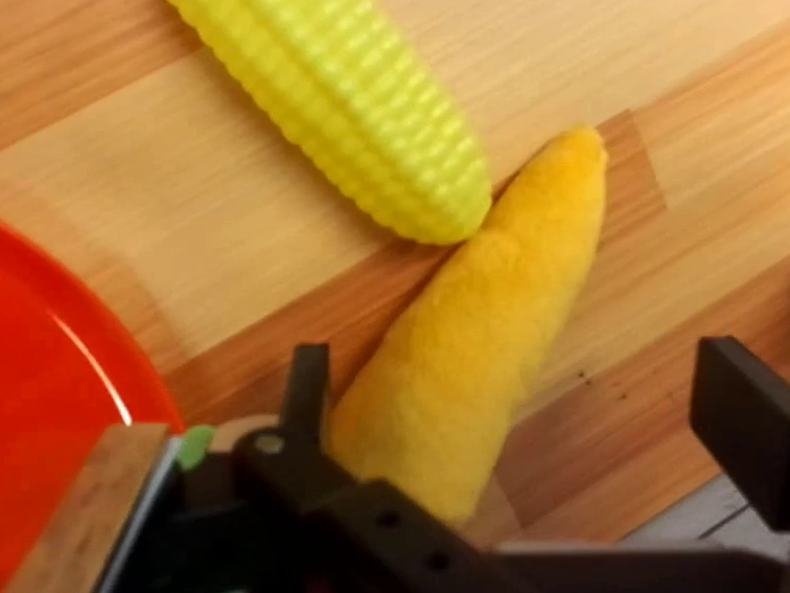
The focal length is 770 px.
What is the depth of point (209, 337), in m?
0.180
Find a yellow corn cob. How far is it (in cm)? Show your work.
Pixel: (293, 26)
Edge pixels: (266, 112), (382, 11)
Apparent size = √((382 − 266)² + (112 − 11)²) = 154 px
True size ≈ 3.0 cm
Depth = focal length × true size / apparent size = 770 × 3.0 / 154 = 15.0 cm
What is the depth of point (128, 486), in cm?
10.4
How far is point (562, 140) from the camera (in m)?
0.181
